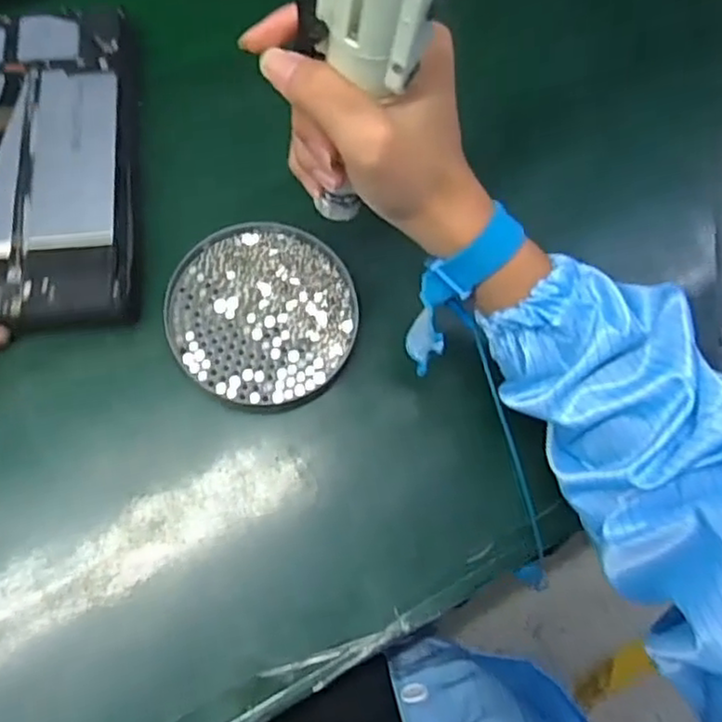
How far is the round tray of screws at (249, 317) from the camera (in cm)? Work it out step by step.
Endpoints: (162, 315), (359, 315)
Actual size: about 12.1 cm
Size in the image = 359 - 162 = 197 px
Focal length: about 690 px
Depth = focal length * actual size / size in the image = 690 * 12.1 / 197 = 42.4 cm
